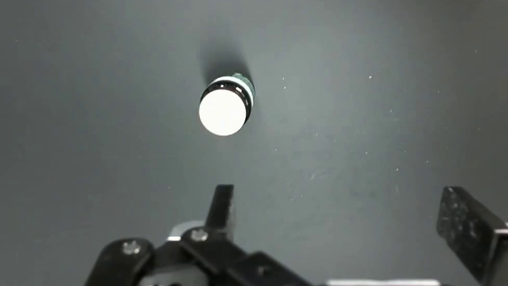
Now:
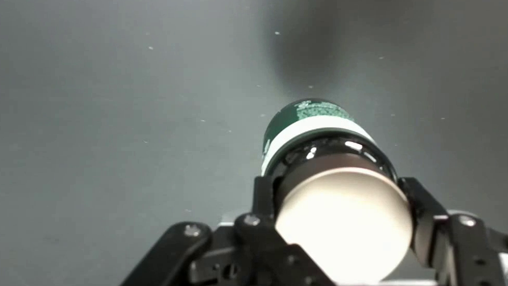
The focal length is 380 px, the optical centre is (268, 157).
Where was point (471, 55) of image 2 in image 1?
[502, 87]
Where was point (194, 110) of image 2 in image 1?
[313, 127]
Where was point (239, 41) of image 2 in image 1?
[348, 81]
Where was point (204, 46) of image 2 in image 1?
[324, 86]
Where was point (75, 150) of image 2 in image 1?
[229, 156]
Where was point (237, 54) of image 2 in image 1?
[346, 90]
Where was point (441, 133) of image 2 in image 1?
[481, 138]
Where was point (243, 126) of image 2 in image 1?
[346, 137]
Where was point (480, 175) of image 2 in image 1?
[507, 166]
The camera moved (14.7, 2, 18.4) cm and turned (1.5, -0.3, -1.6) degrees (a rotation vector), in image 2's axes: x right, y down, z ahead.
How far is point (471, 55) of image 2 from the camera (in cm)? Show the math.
Same point in image 1: (502, 87)
Lens distortion: small
With the camera's turn undone = (502, 87) rotated by (-1.5, 0.3, 1.6) degrees = (505, 104)
Shift in y = 104 - 55 = 49 px
Pixels from centre = 104 - 157 = -53 px
Depth = (focal length * move down - pixels from centre * move ahead) / shift = (380 * 2 - (-53) * 18.4) / 49 = (760 - (-975.2)) / 49 = 1735.2 / 49 = 35.4 cm
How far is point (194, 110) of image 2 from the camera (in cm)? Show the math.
Same point in image 1: (313, 127)
Lens distortion: small
With the camera's turn undone = (313, 127) rotated by (-1.5, 0.3, 1.6) degrees = (316, 138)
Shift in x = 316 - 194 = 122 px
Pixels from centre = 316 - 268 = 48 px
Depth = (focal length * move right - pixels from centre * move ahead) / shift = (380 * 14.7 - 48 * 18.4) / 122 = (5586 - 883.2) / 122 = 4702.8 / 122 = 38.5 cm
